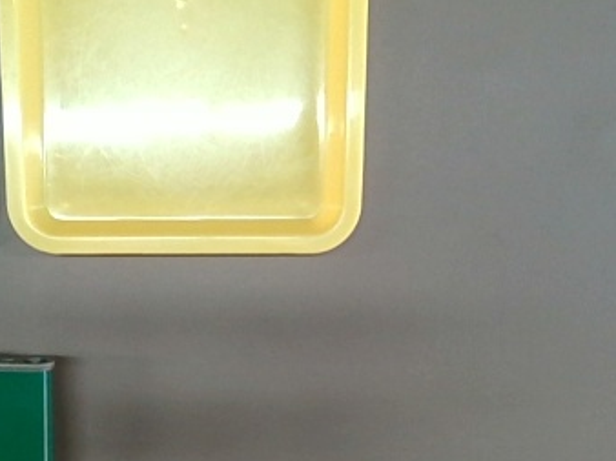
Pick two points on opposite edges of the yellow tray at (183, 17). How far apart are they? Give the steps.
Physical span ≈ 26.3 cm
Opposite edges: (2, 66), (363, 66)
Apparent span = 363 - 2 = 361 px
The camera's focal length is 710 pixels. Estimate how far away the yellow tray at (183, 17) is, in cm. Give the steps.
Distance from the camera = focal length · physical span / apparent span = 710 · 26.3 / 361 = 51.7 cm
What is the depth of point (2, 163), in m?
0.541
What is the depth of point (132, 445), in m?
0.583
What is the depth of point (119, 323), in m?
0.566
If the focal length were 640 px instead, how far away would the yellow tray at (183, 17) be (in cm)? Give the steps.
Distance from the camera = focal length · physical span / apparent span = 640 · 26.3 / 361 = 46.6 cm
